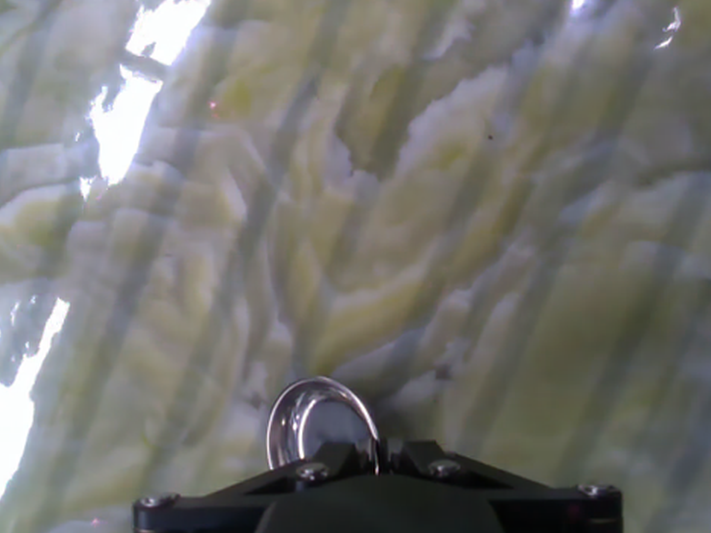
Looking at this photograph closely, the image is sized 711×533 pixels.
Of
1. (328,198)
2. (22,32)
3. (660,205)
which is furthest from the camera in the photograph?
(22,32)

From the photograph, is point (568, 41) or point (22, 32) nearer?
point (568, 41)

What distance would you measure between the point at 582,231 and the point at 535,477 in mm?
101

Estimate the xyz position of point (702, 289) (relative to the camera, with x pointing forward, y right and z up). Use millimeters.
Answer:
(260, 134, -9)

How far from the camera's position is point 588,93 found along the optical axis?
0.864ft

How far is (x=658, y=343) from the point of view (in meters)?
0.264

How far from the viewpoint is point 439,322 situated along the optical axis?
280 mm

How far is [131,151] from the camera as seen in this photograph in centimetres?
30.1

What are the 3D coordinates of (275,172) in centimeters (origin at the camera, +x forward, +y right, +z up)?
(28.9, -3.3, 4.0)

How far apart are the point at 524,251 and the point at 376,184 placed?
0.066 m

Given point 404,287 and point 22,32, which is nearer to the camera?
point 404,287

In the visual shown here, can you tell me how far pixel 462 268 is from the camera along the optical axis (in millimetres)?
277

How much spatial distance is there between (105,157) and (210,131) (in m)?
0.049

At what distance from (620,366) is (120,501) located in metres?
0.223

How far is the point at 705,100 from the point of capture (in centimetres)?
25.5

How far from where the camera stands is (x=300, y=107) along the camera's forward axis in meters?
0.286

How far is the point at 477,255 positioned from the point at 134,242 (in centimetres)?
14.8

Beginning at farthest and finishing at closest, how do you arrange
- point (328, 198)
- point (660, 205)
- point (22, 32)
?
point (22, 32) > point (328, 198) > point (660, 205)

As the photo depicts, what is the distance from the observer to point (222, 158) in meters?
0.294

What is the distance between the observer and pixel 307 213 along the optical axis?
28.8 centimetres

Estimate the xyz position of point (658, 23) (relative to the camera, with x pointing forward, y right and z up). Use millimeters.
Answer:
(257, 116, 93)

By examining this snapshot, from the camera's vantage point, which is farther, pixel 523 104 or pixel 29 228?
pixel 29 228

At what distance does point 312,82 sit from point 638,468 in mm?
204
